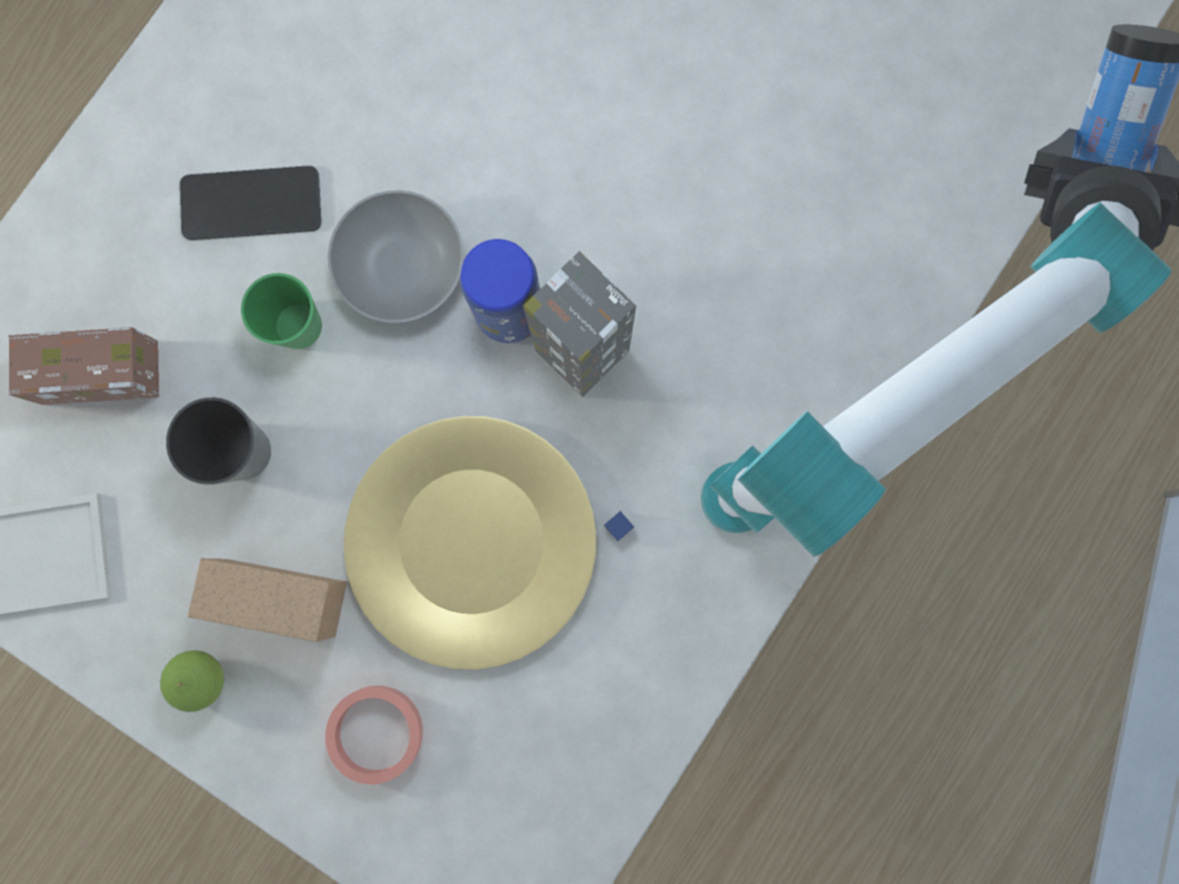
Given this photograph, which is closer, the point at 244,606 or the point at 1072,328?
the point at 1072,328

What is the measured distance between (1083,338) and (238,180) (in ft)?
5.20

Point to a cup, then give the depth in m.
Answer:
(216, 443), 1.198 m

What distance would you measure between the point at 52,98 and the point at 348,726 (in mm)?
1597

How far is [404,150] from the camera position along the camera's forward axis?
124.1 cm

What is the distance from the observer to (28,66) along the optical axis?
2.18 m

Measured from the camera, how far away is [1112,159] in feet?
3.03

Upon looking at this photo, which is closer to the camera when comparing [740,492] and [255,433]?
[740,492]

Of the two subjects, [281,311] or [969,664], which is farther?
[969,664]

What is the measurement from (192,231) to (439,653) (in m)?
0.53

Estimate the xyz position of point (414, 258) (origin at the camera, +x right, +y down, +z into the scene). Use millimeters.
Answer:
(-190, -199, 1223)

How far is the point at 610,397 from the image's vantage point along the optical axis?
120.9 centimetres

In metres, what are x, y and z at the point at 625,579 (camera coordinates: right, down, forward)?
(0.038, 0.144, 1.187)

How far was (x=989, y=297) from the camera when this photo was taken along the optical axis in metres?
2.12

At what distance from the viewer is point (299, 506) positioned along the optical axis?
3.927ft

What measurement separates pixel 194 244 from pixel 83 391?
0.665ft

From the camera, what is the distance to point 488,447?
1192 mm

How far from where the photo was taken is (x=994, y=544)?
6.794ft
